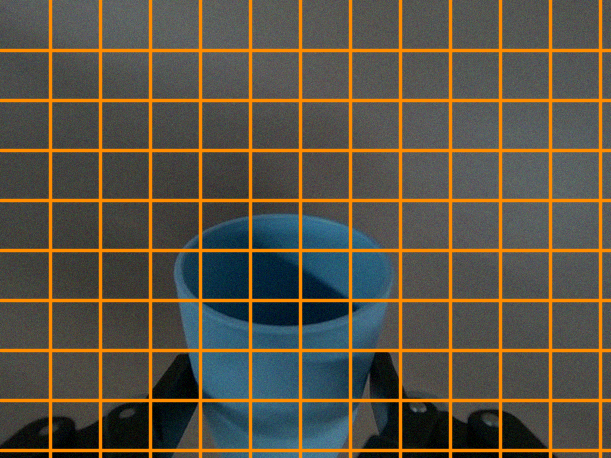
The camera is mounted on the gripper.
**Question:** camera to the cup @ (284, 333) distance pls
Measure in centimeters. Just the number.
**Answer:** 10.2

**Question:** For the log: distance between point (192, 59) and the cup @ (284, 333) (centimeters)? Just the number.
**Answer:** 29.7

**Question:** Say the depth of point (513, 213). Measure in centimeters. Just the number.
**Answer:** 29.9

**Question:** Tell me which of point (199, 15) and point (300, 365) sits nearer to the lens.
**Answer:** point (300, 365)

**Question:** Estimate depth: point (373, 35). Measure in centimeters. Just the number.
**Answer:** 28.9

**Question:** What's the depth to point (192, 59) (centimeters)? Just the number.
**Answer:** 32.0

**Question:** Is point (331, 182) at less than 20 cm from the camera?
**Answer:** nope

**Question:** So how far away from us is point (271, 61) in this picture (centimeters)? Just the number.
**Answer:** 30.8

